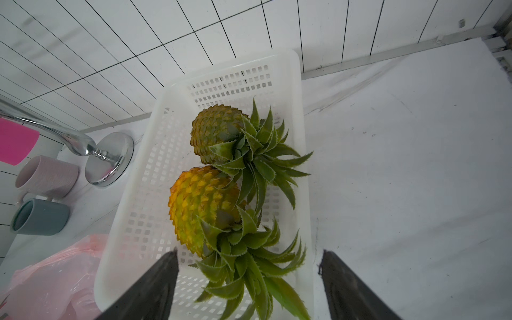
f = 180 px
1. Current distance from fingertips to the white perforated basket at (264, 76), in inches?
~11.6in
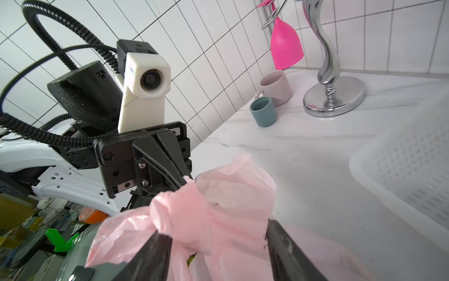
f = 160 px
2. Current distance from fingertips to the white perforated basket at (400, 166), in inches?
~12.7in
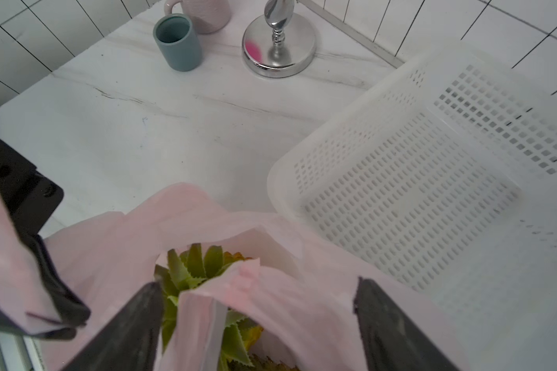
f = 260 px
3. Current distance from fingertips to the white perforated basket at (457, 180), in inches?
~16.5in
